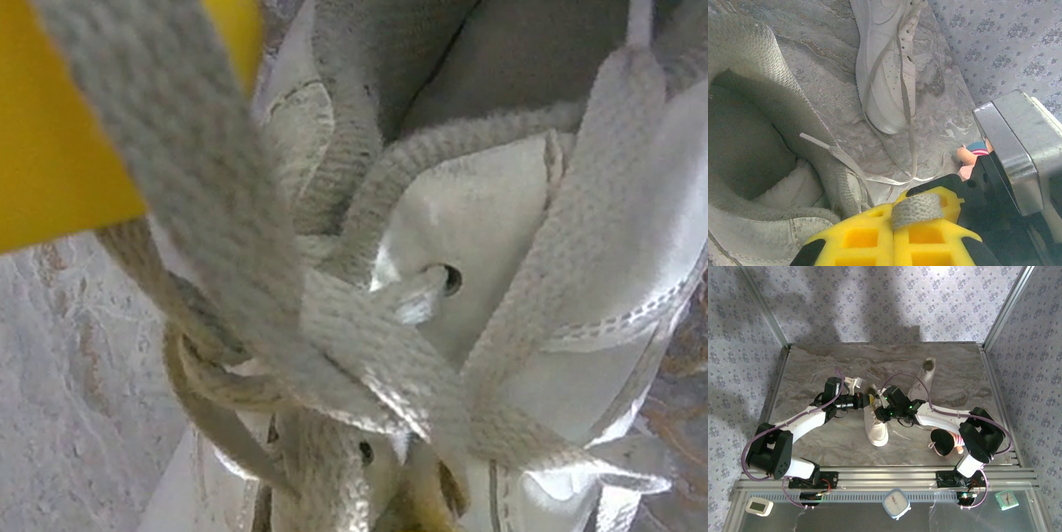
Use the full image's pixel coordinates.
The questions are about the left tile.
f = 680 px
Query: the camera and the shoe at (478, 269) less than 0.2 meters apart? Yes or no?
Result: yes
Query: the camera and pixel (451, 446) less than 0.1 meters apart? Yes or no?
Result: yes
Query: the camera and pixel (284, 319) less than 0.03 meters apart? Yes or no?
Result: no
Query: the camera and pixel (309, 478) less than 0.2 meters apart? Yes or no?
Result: yes
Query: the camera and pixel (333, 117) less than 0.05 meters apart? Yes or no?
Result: no
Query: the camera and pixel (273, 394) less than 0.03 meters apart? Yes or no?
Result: no
